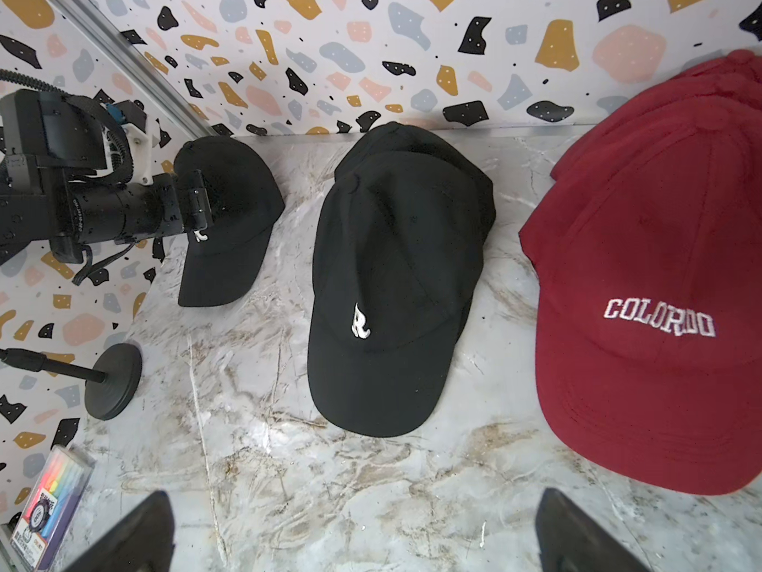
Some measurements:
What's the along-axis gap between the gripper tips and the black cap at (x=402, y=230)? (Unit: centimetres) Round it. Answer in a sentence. To be level with the black cap at (x=402, y=230), the gripper must still advance 28 centimetres.
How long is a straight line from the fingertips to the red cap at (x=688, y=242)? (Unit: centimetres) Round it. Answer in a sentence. The red cap at (x=688, y=242) sits 27 centimetres from the gripper's fingertips.
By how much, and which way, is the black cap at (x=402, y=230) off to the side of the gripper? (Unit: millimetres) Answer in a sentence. The TCP must translate sideways to align with the black cap at (x=402, y=230), by 42 millimetres to the right.
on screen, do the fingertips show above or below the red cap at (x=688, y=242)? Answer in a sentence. In the photo, the fingertips are below the red cap at (x=688, y=242).
